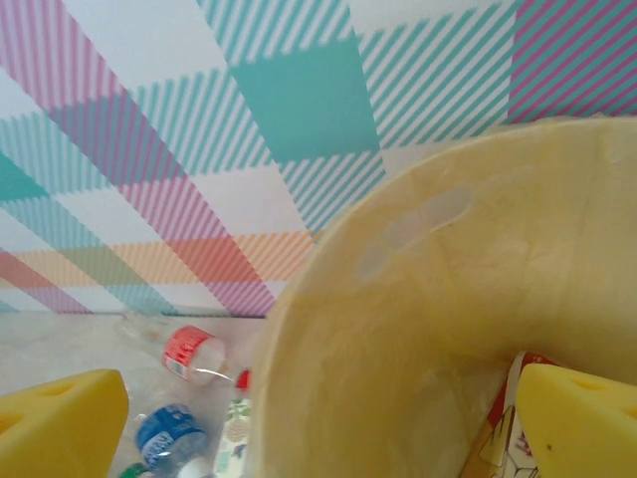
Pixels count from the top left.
Prompt: What's the 3D distance the spot at (x=251, y=230) to the spot at (x=546, y=237)?
Response: Roughly 26.4 cm

Prompt: Compute the norm of the vector from the spot at (x=350, y=61) to the spot at (x=320, y=288).
Response: Roughly 14.8 cm

Prompt: How far would I have to move to get from the spot at (x=64, y=18) to the spot at (x=135, y=412) in a straight line?
Response: Roughly 45.4 cm

Prompt: Along the viewing direction, how far away is the spot at (x=546, y=237)?
Response: Roughly 24.9 cm

